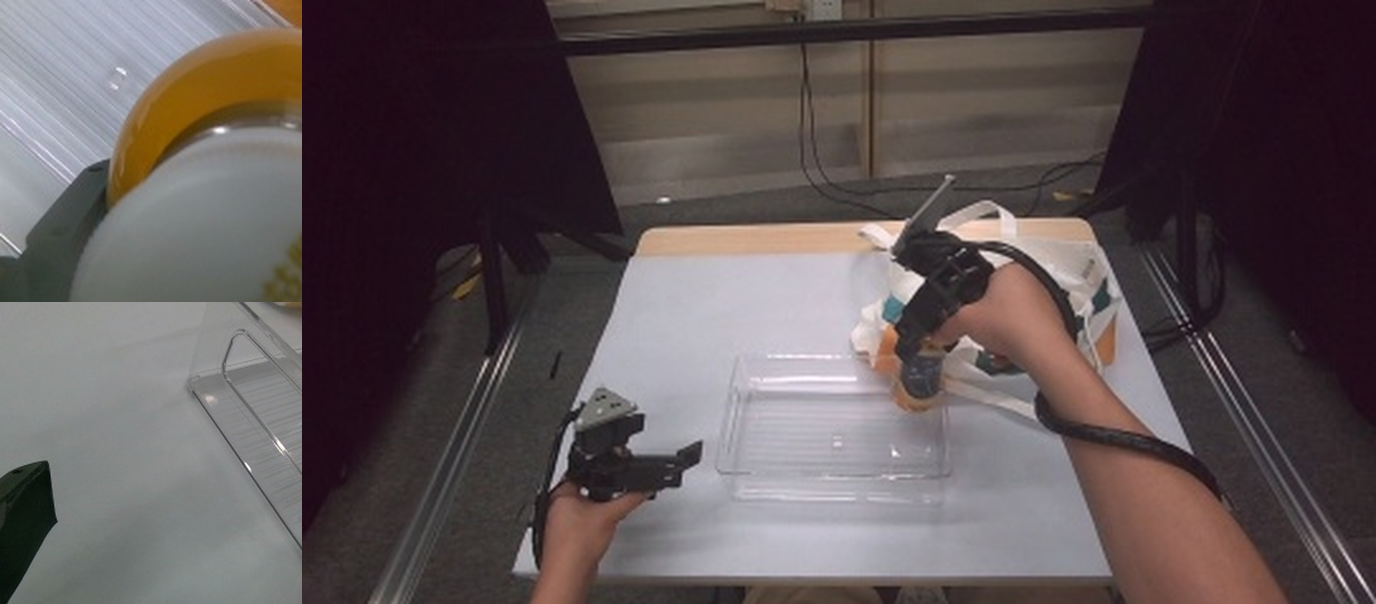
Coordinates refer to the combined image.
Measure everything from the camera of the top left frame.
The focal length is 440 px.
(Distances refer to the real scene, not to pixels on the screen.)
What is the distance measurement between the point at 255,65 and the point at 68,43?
0.219 metres

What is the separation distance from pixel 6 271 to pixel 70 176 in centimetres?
22.0

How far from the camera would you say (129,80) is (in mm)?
267

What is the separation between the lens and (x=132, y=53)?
263 mm

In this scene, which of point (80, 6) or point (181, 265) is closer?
point (181, 265)

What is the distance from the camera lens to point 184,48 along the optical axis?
9.92 inches

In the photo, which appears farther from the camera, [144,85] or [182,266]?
[144,85]

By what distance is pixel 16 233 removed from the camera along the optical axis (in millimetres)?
310

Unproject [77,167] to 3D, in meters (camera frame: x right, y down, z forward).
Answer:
(-0.045, 0.010, 0.287)

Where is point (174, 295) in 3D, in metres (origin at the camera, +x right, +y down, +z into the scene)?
(0.003, 0.018, 0.055)

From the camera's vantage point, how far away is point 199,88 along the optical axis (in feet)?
0.253

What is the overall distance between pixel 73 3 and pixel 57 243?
0.223m

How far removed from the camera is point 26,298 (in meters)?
0.066

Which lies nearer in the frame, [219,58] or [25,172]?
[219,58]

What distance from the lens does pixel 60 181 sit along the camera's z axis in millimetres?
293

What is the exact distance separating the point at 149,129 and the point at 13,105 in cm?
23.4

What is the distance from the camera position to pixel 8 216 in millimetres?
310
